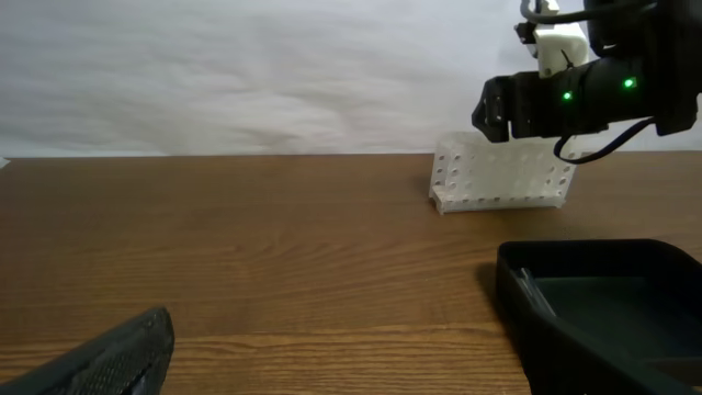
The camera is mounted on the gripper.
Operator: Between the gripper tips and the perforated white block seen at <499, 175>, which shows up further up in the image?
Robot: The perforated white block seen at <499, 175>.
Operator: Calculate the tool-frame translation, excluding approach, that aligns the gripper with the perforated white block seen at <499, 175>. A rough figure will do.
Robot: 19 cm to the right, 10 cm down.
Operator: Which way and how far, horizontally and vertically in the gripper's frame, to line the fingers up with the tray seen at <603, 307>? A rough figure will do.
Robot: 24 cm to the right, 16 cm down.
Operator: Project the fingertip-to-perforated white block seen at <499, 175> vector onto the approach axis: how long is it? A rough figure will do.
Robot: 35 cm.
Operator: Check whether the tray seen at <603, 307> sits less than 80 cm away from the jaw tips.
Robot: Yes.
